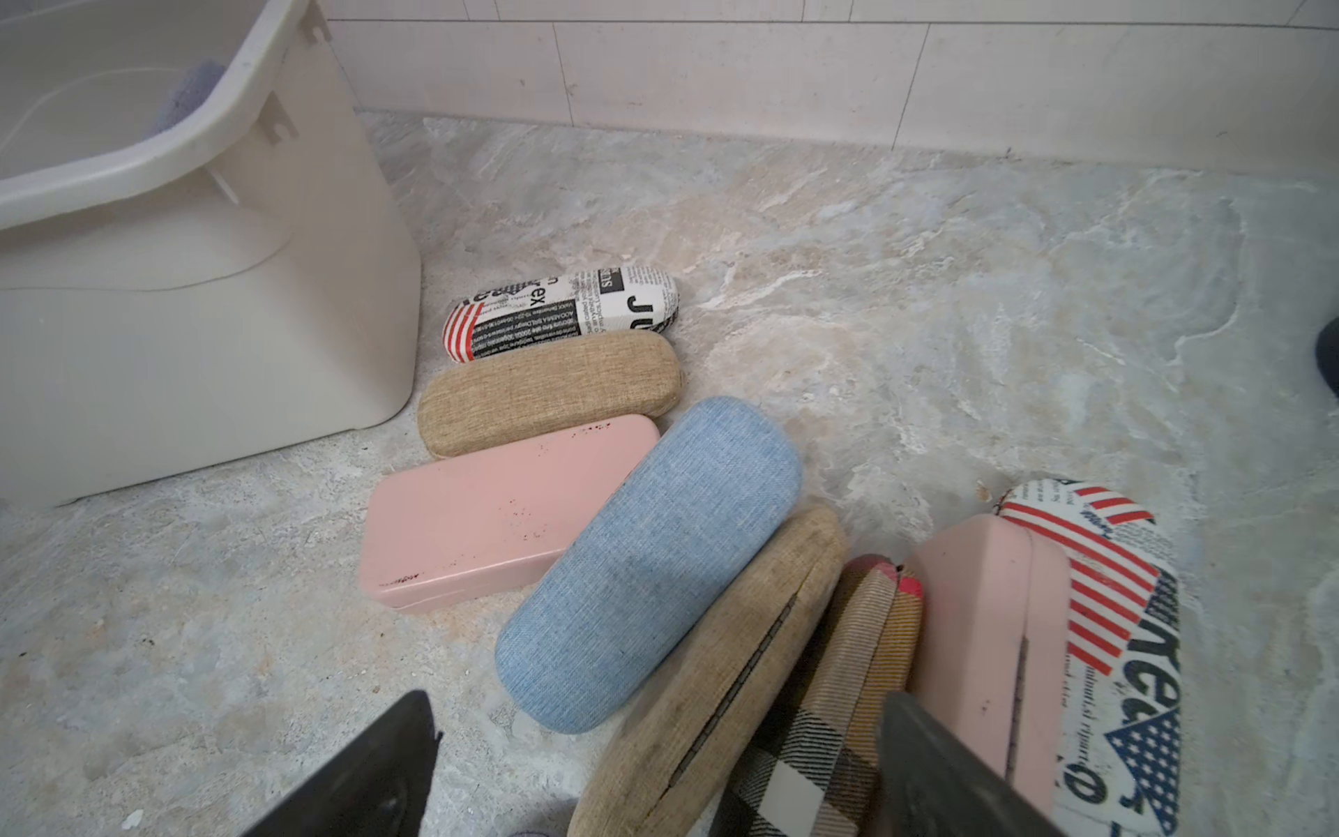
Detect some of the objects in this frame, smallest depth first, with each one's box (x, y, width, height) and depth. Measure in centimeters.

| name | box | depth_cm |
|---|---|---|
| pink glasses case | [909, 515, 161, 299] | 15.0 |
| beige fabric glasses case | [568, 507, 279, 330] | 16.0 |
| blue fabric glasses case | [496, 397, 306, 337] | 19.4 |
| white plastic bin | [0, 0, 421, 504] | 20.0 |
| pink glasses case | [360, 415, 299, 197] | 24.3 |
| beige fabric glasses case | [418, 331, 265, 127] | 27.3 |

